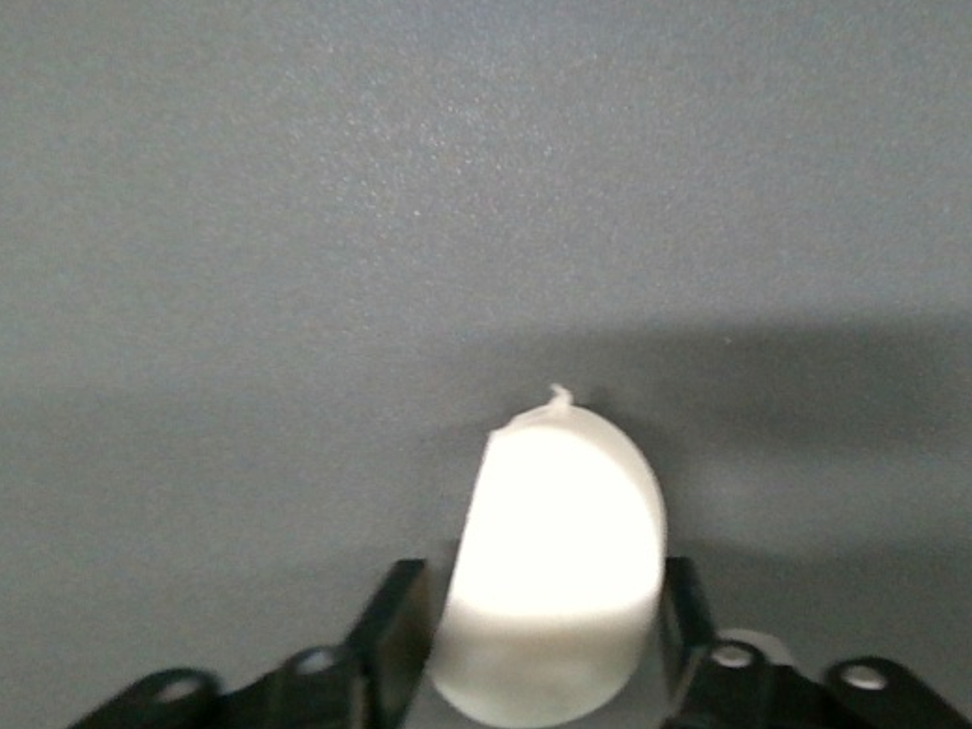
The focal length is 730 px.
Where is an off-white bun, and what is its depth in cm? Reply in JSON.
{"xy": [548, 552], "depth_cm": 13.9}
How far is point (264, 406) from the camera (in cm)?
17.3
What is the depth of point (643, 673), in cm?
17.6
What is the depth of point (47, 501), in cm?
18.0
